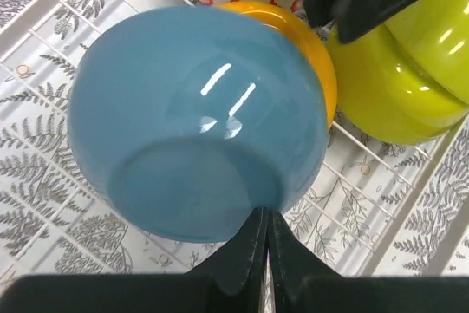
From the lens, the dish rack at <58, 229> is about 0.229 metres away.
To fit around the blue bowl at <197, 128>, the fingers should spread 0.099 metres.
The distance from the camera to the orange-yellow bowl at <272, 16> is 0.197 metres.
